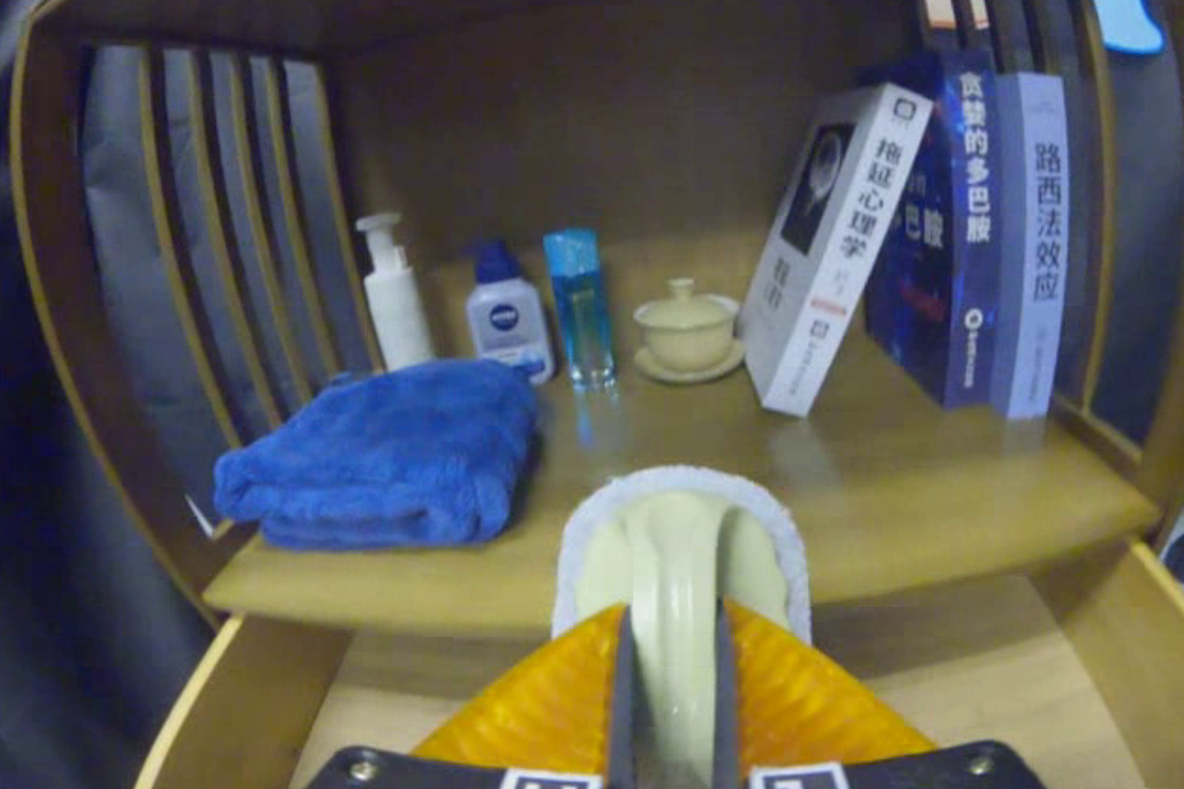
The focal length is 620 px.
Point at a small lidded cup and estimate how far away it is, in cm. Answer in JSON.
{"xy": [686, 329], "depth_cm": 44.1}
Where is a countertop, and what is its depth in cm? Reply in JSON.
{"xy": [946, 483], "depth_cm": 31.6}
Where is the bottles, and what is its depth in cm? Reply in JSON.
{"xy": [504, 305], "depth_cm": 46.8}
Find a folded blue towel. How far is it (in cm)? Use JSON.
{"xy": [382, 455], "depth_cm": 28.9}
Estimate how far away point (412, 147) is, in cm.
47.6
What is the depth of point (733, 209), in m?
0.516
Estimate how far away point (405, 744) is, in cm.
27.7
